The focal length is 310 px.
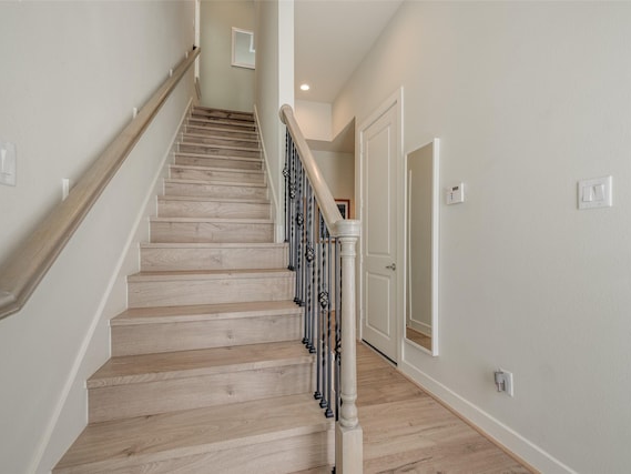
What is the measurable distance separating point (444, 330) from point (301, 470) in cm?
137

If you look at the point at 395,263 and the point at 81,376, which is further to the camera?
the point at 395,263

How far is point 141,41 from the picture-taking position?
1842 millimetres

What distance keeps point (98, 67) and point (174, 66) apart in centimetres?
182

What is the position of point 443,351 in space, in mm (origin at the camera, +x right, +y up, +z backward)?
(891, -796, -2126)

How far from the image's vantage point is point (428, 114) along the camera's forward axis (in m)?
2.27

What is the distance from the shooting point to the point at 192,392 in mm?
1287

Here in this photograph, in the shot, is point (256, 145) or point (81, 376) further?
point (256, 145)

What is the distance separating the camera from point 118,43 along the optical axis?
1.48m

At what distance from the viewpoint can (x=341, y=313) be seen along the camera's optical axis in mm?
1121

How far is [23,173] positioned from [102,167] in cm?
24

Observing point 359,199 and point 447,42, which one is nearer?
point 447,42

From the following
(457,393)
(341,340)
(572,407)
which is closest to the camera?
(341,340)

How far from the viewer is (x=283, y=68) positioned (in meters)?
2.22

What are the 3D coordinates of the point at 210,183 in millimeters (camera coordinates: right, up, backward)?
(-882, 447, -2566)

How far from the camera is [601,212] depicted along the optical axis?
48.8 inches

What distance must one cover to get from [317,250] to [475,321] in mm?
1133

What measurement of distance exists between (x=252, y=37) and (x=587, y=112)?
5.85 metres

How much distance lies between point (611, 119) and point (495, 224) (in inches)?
26.3

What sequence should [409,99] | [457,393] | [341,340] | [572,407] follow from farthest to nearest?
[409,99] → [457,393] → [572,407] → [341,340]

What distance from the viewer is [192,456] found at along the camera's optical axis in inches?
41.7

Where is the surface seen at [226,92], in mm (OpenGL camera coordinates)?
(-1601, 2609, -5532)

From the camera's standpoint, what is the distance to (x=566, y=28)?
4.47ft
